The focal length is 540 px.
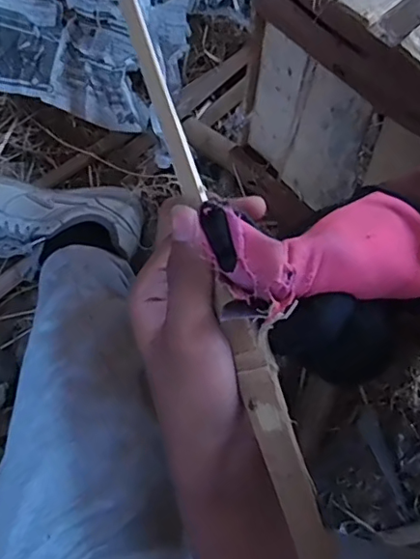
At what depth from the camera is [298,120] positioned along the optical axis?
1.943ft

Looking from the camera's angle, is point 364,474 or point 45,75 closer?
point 364,474

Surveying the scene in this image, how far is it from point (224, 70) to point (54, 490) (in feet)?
2.177

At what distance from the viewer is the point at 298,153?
0.634 m

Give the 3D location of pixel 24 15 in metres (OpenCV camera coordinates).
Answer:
(-0.290, -0.413, 0.833)

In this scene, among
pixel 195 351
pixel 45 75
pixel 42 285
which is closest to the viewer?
pixel 195 351

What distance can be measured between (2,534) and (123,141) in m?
0.556

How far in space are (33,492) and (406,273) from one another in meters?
0.398

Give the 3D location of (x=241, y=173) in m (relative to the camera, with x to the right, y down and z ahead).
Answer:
(0.043, -0.143, 0.720)

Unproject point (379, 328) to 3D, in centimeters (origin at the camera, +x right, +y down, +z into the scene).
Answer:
(8.6, 2.5, 27.5)

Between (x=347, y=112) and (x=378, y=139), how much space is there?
1.62 inches

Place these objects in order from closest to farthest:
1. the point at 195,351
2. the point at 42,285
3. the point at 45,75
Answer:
1. the point at 195,351
2. the point at 42,285
3. the point at 45,75

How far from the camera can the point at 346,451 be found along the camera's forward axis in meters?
0.678

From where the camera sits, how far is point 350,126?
1.763ft

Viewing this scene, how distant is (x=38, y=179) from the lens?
833 mm

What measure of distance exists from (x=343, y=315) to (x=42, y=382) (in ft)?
1.278

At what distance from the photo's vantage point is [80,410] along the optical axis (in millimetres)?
537

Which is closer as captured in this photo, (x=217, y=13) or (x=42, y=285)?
(x=42, y=285)

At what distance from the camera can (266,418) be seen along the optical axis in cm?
26.6

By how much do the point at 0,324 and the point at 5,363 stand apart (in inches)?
3.54

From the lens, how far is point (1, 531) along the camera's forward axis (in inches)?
19.37

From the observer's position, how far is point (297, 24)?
468 millimetres
